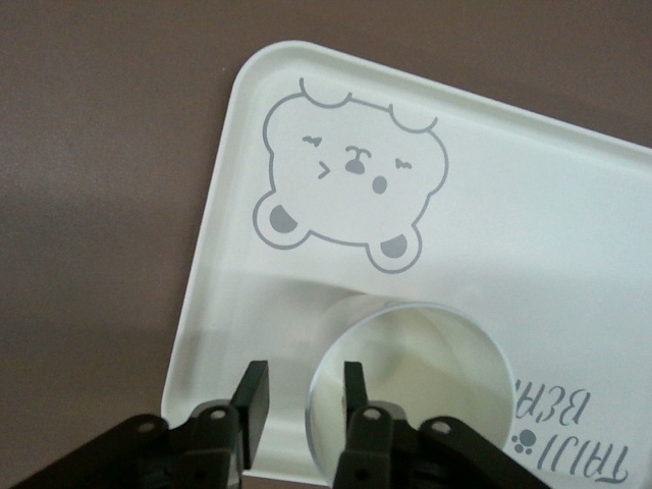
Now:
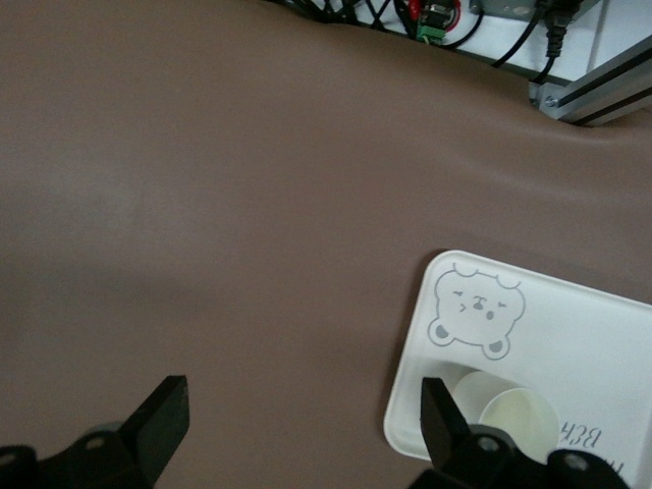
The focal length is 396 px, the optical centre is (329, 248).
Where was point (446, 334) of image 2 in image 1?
[293, 225]
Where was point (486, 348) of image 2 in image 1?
[375, 251]
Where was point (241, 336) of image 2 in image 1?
out of view
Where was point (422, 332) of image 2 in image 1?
[241, 221]
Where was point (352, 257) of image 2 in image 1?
[84, 67]
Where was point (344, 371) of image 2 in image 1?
[83, 306]
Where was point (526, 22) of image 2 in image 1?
out of view
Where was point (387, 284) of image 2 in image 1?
[164, 125]
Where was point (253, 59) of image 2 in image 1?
out of view
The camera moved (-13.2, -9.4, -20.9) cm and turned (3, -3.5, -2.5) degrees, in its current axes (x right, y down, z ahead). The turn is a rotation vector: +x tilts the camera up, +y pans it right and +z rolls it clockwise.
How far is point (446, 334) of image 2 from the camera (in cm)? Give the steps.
Same point in image 1: (293, 225)
Lens distortion: small
Without the rotation = (293, 225) rotated by (-3, 3.5, 2.5) degrees = (318, 245)
Parallax in x = 318 - 446 = -128 px
Pixels from centre = 318 - 329 = -11 px
Depth = (focal length * move right - pixels from centre * move ahead) / parallax = (396 * (-13.2) - (-11) * (-20.9)) / (-128) = (-5227.2 - 229.9) / (-128) = -5457.1 / (-128) = 42.6 cm
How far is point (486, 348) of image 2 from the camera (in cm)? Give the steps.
Same point in image 1: (375, 251)
Lens distortion: small
Without the rotation = (375, 251) rotated by (-3, 3.5, 2.5) degrees = (399, 274)
Parallax in x = 399 - 486 = -87 px
Pixels from centre = 399 - 329 = 70 px
Depth = (focal length * move right - pixels from centre * move ahead) / parallax = (396 * (-13.2) - 70 * (-20.9)) / (-87) = (-5227.2 - (-1463)) / (-87) = -3764.2 / (-87) = 43.3 cm
